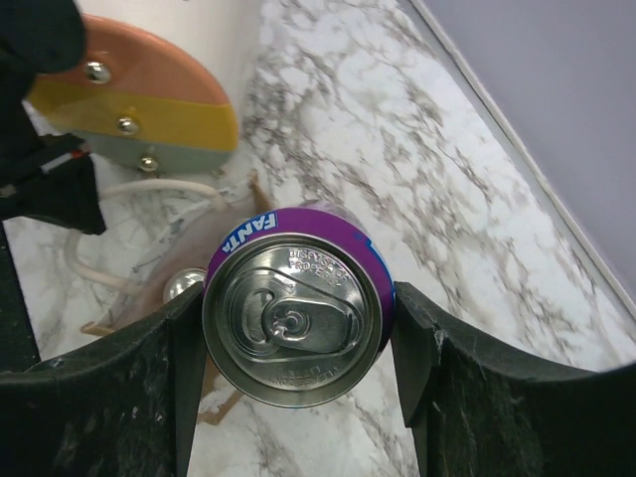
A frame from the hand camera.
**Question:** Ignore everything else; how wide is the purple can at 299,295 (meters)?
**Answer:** 0.059

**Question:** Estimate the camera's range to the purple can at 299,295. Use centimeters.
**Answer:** 11.7

